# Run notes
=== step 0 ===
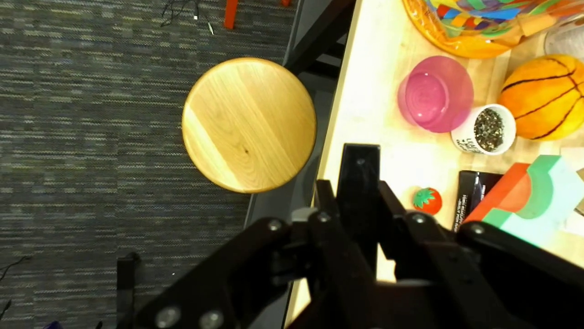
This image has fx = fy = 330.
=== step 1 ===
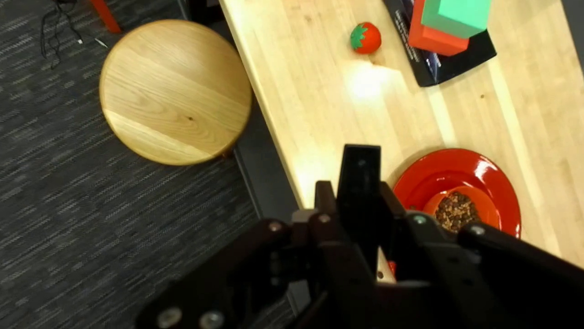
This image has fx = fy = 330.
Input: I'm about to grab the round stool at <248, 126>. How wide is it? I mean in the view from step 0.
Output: 0.336 metres
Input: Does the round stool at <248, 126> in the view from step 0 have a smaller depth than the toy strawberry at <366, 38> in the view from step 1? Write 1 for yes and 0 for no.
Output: 0
